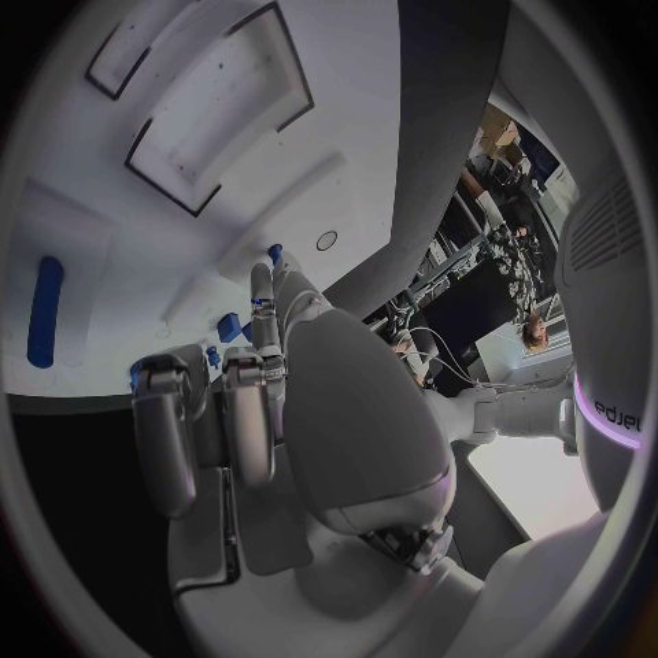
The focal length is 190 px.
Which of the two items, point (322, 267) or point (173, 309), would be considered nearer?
point (173, 309)

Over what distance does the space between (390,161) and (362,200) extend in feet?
0.124

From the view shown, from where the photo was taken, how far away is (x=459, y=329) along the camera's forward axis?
3.752ft

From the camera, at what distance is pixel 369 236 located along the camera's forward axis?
0.210 meters

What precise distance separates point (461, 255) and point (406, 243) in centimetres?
100.5

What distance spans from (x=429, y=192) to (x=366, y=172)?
136mm

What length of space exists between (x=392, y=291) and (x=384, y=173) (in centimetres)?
46.0

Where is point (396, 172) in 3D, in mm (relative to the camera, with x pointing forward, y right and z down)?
(142, 68, -118)

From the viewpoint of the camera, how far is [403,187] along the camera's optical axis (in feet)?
0.544

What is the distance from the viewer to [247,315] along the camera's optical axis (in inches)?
7.88

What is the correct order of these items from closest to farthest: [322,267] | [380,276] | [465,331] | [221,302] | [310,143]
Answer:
[310,143]
[221,302]
[322,267]
[380,276]
[465,331]

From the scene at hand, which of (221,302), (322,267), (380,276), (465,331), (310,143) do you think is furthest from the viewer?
(465,331)

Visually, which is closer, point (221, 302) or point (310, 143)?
point (310, 143)

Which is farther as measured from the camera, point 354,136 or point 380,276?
point 380,276

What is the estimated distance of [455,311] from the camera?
3.750 ft

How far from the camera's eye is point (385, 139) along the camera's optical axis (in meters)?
0.104

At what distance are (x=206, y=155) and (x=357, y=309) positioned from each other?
0.460 m

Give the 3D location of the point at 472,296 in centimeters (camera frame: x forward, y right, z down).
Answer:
(101.5, 100.4, -17.7)

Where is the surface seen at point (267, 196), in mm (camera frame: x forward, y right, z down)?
(101, -35, -66)

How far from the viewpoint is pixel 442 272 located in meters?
1.021

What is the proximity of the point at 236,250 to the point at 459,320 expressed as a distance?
4.762 ft

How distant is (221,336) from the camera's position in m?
0.170

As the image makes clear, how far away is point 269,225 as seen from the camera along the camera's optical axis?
118mm
